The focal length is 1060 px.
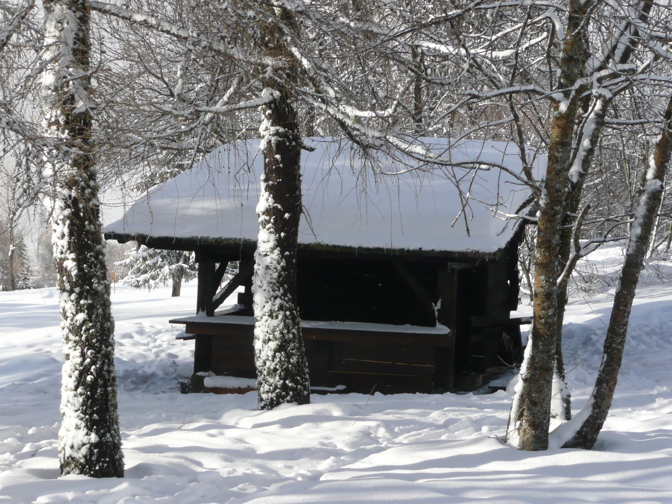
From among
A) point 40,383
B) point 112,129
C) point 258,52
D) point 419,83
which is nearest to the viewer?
point 112,129

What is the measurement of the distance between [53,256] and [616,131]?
222 inches

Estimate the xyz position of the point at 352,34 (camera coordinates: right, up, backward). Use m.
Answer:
(0.14, 1.87, -9.13)

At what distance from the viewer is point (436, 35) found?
837cm

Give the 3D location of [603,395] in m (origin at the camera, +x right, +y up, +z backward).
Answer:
(1.97, -1.06, -7.84)

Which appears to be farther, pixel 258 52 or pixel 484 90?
pixel 484 90

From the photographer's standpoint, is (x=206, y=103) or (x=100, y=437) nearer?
(x=100, y=437)

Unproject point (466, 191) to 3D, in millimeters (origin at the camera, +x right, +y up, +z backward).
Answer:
(1937, 895, -15747)

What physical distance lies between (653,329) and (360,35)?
13.4 m

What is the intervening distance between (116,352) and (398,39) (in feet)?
46.5

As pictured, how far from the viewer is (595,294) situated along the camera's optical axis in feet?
116

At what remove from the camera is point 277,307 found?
1114 centimetres

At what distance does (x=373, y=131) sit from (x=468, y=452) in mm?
2872

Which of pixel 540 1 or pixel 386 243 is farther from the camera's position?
pixel 386 243

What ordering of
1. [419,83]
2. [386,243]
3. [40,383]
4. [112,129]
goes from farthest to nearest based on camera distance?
1. [40,383]
2. [386,243]
3. [419,83]
4. [112,129]

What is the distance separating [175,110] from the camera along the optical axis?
26.9 ft

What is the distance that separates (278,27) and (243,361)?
24.9ft

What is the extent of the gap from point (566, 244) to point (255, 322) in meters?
4.54

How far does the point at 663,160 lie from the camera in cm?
791

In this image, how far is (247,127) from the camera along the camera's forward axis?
39.3 feet

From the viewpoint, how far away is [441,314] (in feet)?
50.6

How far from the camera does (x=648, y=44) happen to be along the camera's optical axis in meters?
6.52

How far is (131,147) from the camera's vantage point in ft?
25.7
